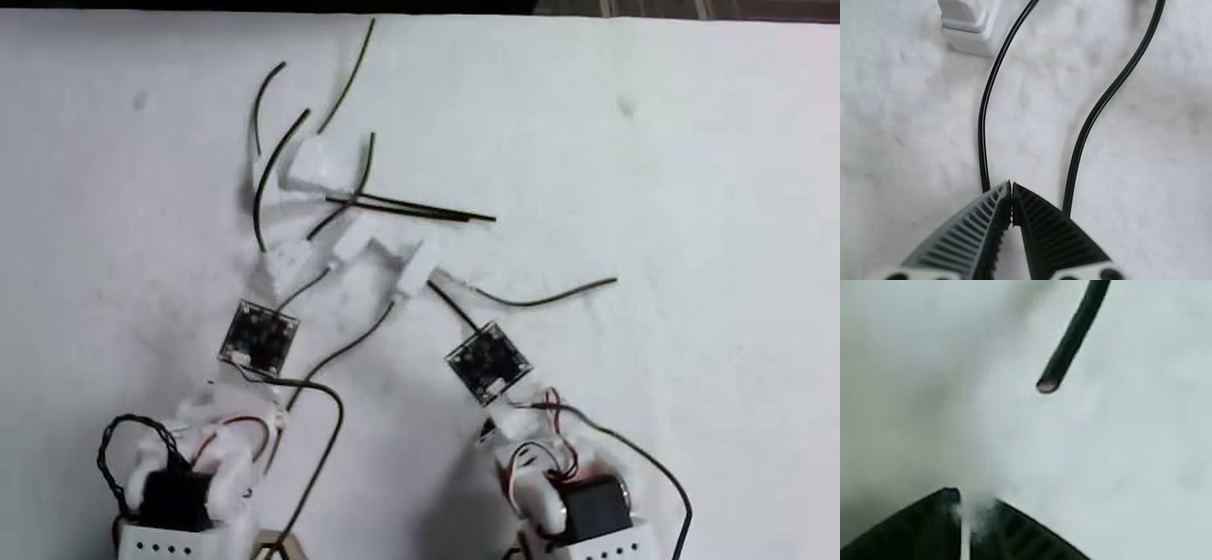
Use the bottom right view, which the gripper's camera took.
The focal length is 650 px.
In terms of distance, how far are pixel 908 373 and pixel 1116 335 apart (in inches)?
1.81

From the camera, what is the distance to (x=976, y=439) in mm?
134

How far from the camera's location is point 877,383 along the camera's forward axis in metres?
0.130

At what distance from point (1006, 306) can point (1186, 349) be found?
42 mm

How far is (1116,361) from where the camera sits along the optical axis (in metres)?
0.143

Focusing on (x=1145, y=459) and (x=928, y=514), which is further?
(x=1145, y=459)

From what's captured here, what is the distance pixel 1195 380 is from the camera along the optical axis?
0.147 metres

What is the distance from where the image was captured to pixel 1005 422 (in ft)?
0.447

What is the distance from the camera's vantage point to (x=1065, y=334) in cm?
14.0

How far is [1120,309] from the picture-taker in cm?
14.3

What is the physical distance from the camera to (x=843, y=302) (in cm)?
13.0

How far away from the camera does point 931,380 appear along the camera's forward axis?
0.133m

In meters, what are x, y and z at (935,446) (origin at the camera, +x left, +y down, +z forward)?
(0.018, 0.005, 0.132)

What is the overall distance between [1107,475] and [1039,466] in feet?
0.050

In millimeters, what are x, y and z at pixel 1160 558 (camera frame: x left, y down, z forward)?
(-29, 30, 143)

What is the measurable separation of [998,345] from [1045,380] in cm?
1.2

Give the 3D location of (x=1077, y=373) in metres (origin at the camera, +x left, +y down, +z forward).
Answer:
(-0.011, -0.010, 0.140)

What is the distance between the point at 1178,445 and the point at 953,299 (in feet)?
0.192

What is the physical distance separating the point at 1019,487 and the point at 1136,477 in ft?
0.086
